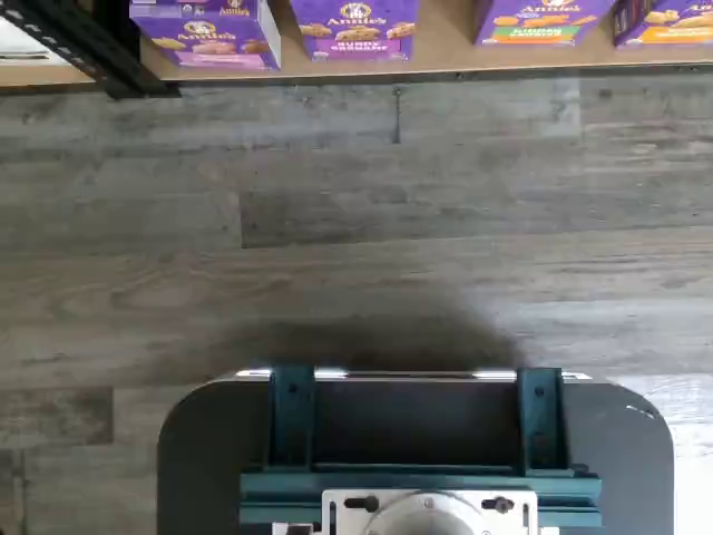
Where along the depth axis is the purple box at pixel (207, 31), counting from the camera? Approximately 76.5 cm.
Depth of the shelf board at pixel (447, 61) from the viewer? Approximately 91.8 cm.
